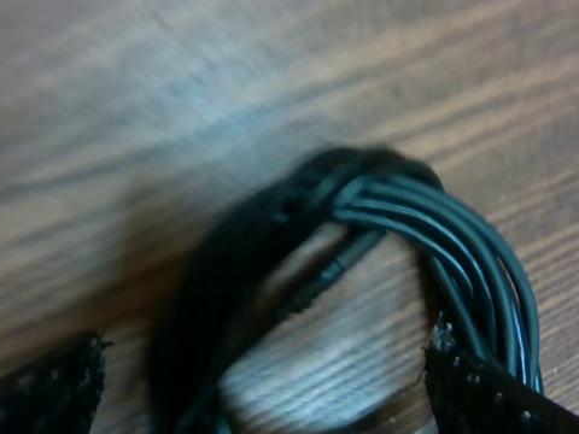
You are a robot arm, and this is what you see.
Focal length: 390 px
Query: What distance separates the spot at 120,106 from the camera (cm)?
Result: Somewhere near 10.8 centimeters.
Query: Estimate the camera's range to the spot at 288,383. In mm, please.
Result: The camera is 121 millimeters from the spot at 288,383.
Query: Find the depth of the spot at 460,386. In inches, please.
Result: 3.3 inches from the camera.
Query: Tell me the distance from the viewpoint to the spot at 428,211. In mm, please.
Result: Approximately 111 millimeters.
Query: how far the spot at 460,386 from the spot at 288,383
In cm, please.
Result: That's roughly 5.5 centimeters.
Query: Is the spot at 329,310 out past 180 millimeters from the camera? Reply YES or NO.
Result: NO
